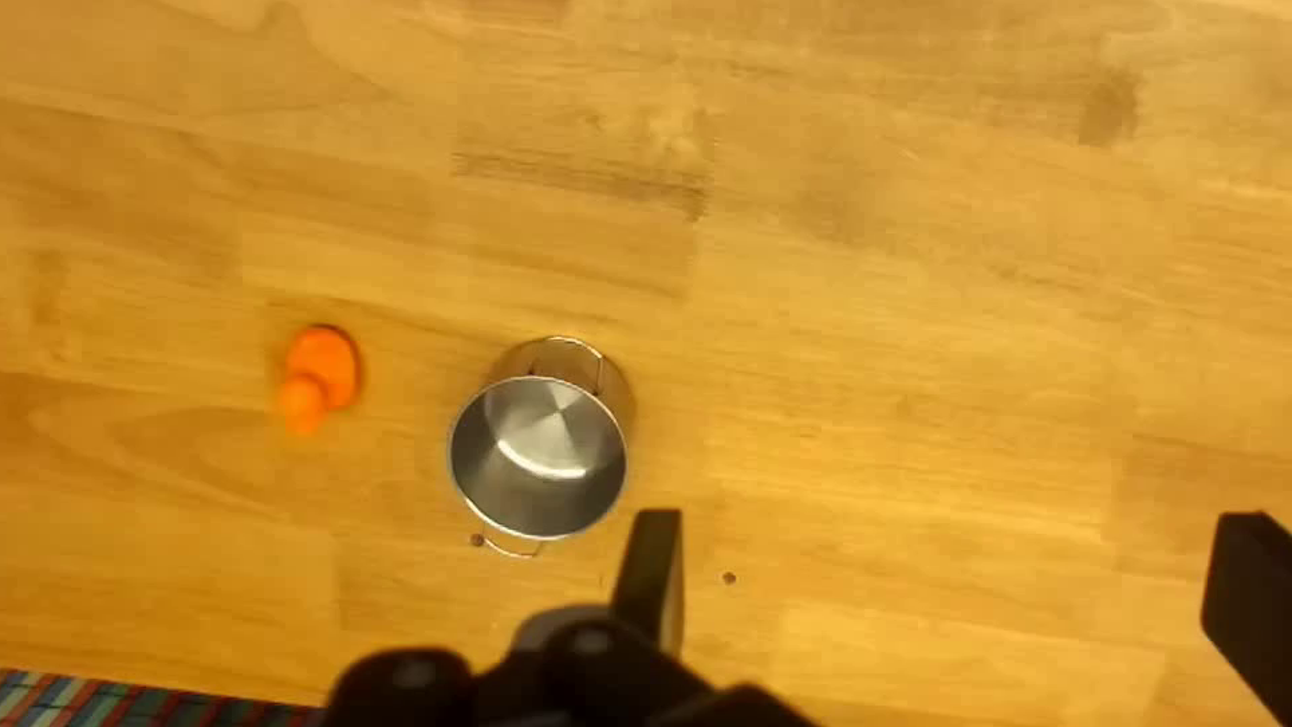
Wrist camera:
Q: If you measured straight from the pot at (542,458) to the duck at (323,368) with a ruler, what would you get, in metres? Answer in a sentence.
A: The distance from the pot to the duck is 0.128 m.
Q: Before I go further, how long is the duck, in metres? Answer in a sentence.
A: The physical length of the duck comes to roughly 0.060 m.
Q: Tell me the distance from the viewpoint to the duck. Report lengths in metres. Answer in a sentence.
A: The camera is separated from the duck by 0.532 m.
